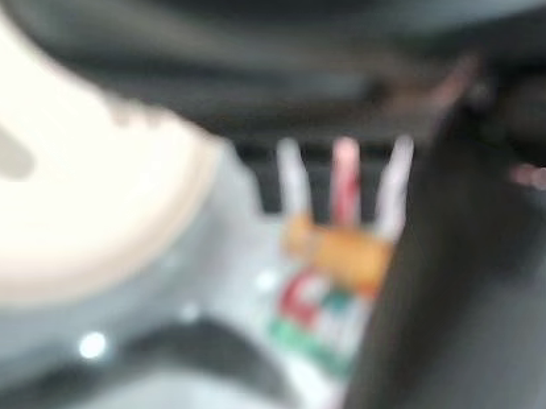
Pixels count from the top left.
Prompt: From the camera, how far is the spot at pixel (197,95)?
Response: around 6.7 centimeters

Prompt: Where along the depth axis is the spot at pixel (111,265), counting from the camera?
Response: around 22.6 centimeters

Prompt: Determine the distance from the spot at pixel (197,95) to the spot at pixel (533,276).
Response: around 5.4 centimeters

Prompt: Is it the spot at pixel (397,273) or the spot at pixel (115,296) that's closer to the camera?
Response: the spot at pixel (397,273)

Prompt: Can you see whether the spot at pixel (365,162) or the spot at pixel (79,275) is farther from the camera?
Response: the spot at pixel (79,275)

